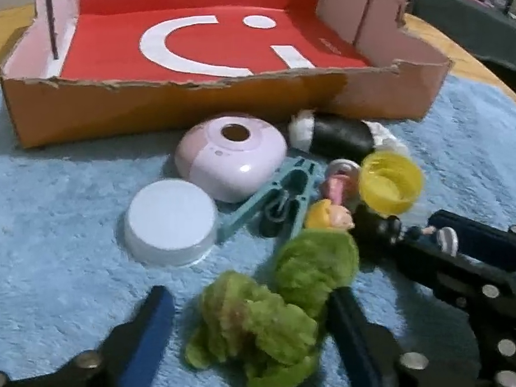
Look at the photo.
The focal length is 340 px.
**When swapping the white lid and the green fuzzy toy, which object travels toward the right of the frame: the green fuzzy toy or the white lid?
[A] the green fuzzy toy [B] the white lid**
B

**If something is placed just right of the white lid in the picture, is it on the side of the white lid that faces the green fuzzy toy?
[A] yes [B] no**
A

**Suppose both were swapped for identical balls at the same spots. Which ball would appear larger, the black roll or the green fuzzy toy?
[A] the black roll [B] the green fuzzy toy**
B

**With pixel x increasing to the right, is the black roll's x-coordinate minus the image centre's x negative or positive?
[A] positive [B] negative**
A

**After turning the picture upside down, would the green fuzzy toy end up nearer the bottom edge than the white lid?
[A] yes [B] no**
B

